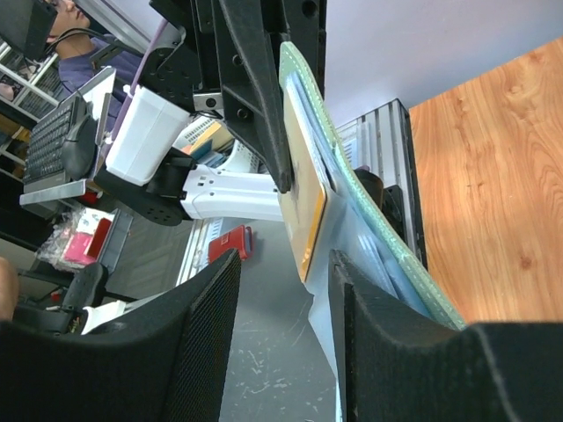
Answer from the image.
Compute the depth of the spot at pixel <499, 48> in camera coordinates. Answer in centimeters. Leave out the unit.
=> 59.1
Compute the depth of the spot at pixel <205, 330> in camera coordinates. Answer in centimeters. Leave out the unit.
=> 9.0
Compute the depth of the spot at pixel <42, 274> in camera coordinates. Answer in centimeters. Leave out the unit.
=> 330.5
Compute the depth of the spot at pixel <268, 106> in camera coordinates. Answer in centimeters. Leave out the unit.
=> 16.6
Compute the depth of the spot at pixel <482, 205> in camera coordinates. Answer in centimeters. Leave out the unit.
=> 48.6
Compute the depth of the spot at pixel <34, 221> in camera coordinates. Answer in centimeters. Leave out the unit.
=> 375.3
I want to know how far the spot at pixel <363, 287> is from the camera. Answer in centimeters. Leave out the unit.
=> 10.0
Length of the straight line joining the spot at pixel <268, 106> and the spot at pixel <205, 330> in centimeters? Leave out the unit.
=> 10.7
